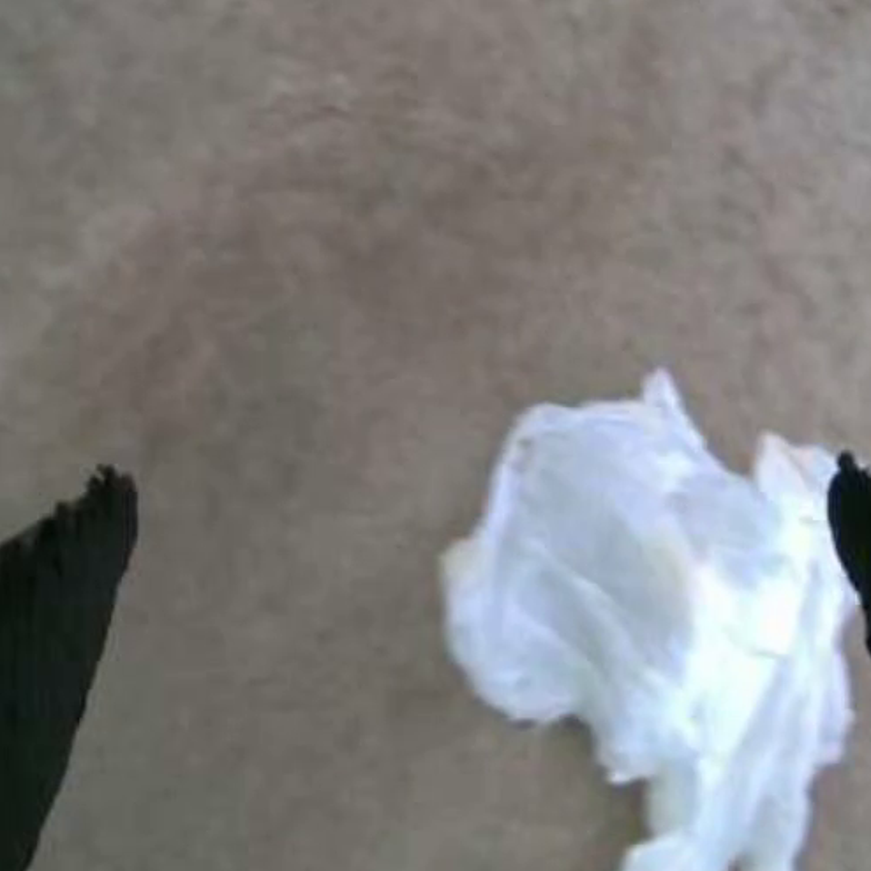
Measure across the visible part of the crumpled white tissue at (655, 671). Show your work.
True size ~ 8.3 cm
Endpoints: (489, 705), (846, 633)
Size in pixels = sqrt((846 - 489)**2 + (705 - 633)**2) = 364 px
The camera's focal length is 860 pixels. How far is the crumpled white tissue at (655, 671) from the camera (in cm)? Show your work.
Distance from the camera = focal length * true size / size in pixels = 860 * 8.3 / 364 = 19.6 cm
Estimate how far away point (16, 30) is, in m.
0.265
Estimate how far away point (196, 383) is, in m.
0.236
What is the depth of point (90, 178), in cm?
25.1
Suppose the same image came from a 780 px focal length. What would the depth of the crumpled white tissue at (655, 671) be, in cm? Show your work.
Distance from the camera = focal length * true size / size in pixels = 780 * 8.3 / 364 = 17.8 cm
